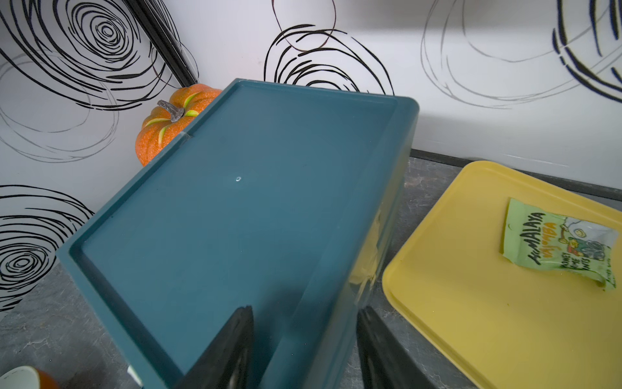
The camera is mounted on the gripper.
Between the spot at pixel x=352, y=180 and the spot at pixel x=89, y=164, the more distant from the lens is the spot at pixel x=89, y=164.
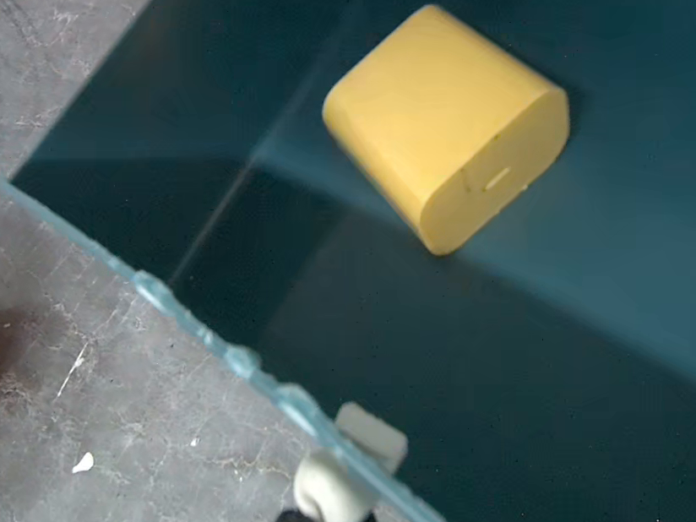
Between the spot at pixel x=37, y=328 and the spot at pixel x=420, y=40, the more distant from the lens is the spot at pixel x=37, y=328.
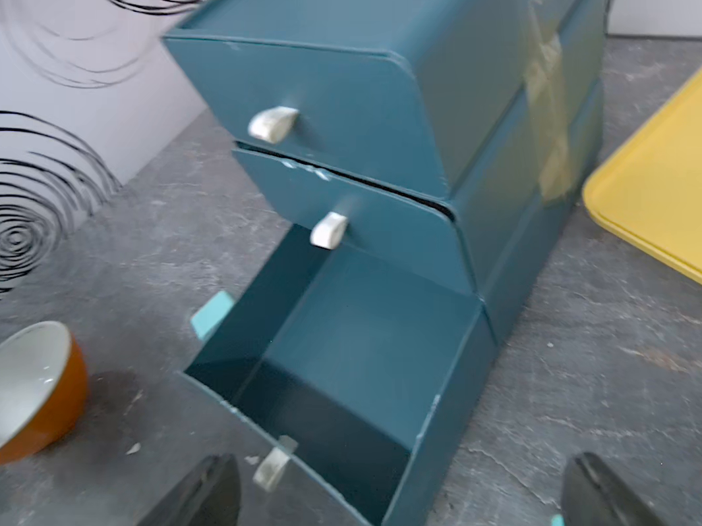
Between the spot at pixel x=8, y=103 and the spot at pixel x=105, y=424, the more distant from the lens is the spot at pixel x=8, y=103.
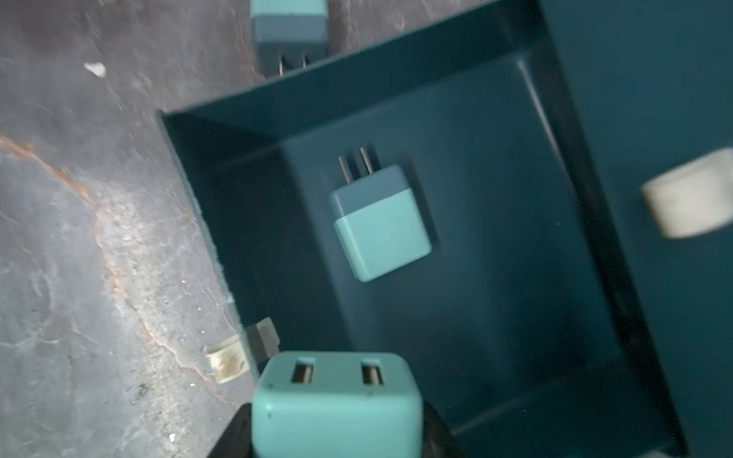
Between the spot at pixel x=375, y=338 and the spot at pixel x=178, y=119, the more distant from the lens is the spot at pixel x=375, y=338.
